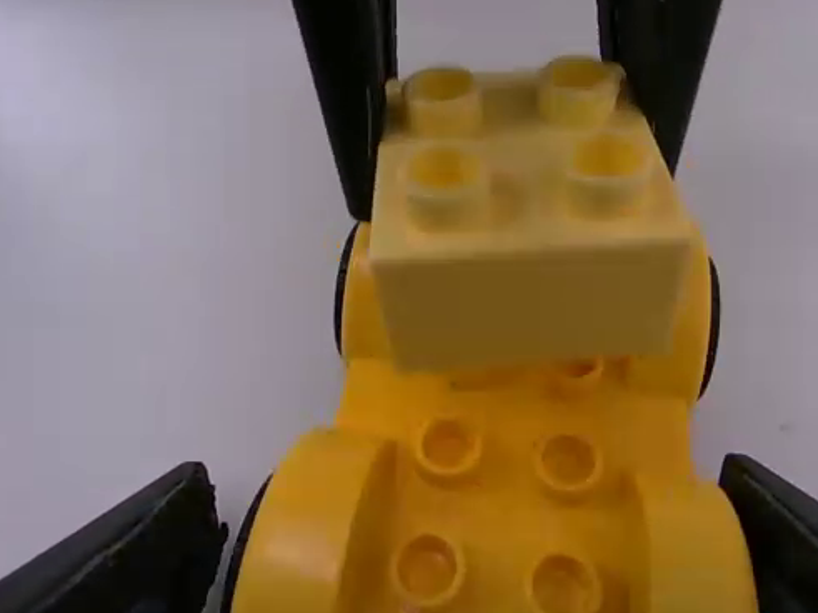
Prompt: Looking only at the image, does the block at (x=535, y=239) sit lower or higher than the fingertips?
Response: higher

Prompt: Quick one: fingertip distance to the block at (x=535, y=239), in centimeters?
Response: 4.6

